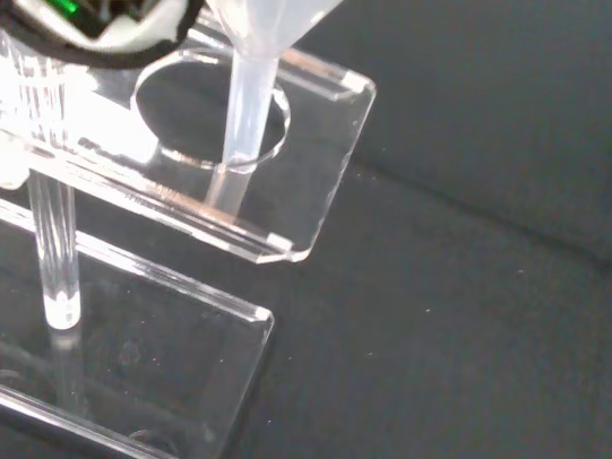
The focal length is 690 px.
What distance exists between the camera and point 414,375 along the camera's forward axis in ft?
1.257

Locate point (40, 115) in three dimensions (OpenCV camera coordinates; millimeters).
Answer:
(-72, -31, 190)

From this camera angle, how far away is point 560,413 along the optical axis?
39.3cm

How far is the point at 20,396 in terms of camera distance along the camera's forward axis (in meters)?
0.325

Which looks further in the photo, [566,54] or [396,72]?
[566,54]

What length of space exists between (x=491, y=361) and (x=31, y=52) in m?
0.303

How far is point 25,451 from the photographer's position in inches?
12.31

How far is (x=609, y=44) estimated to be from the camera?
61.1 cm

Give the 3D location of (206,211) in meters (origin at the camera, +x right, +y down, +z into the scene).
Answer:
(-0.027, -0.005, 0.184)

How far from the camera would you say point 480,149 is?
49.8 centimetres

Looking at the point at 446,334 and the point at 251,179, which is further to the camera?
the point at 446,334

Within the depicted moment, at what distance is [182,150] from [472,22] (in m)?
0.452

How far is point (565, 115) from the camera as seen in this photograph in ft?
1.780

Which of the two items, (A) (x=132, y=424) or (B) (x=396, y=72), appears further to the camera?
(B) (x=396, y=72)

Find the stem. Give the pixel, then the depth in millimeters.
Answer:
(244, 96), 188 millimeters

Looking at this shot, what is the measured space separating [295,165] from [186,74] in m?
0.046

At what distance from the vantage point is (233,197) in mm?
187

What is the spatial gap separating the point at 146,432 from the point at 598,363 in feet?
0.879
